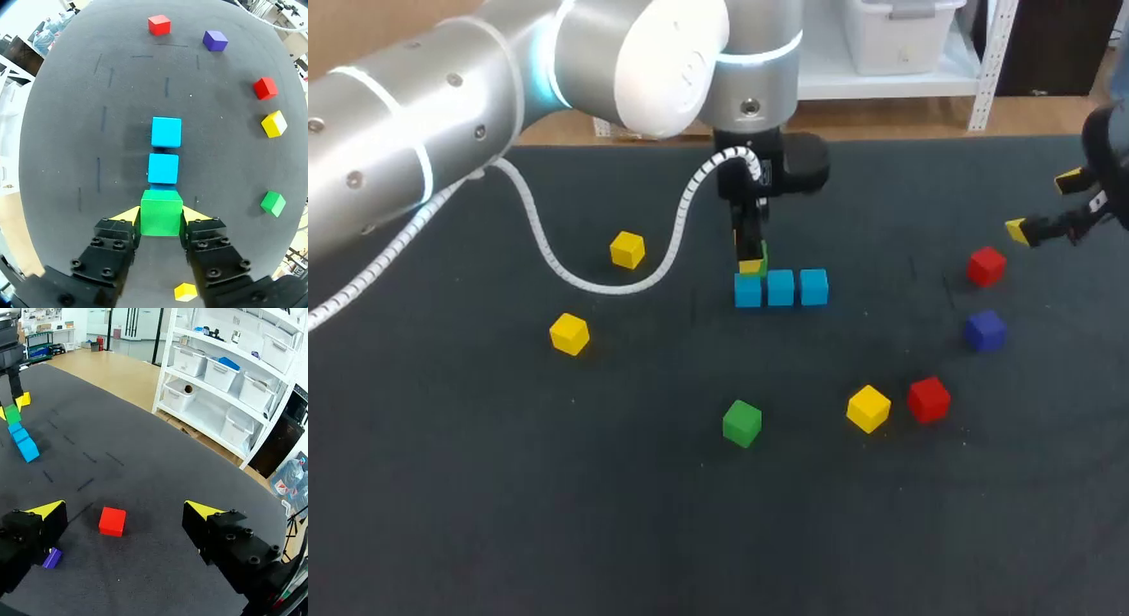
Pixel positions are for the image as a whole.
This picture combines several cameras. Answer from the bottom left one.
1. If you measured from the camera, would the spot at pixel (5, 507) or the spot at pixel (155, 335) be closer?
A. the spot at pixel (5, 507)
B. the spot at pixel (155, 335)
A. the spot at pixel (5, 507)
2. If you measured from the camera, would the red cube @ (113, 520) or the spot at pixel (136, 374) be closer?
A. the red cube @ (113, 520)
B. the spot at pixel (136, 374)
A. the red cube @ (113, 520)
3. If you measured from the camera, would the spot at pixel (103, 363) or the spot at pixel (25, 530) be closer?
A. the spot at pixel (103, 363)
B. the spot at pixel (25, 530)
B. the spot at pixel (25, 530)
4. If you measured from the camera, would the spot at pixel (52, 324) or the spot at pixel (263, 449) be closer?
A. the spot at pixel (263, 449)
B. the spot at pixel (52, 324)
A. the spot at pixel (263, 449)
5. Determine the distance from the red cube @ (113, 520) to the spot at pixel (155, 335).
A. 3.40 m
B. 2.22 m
A. 3.40 m
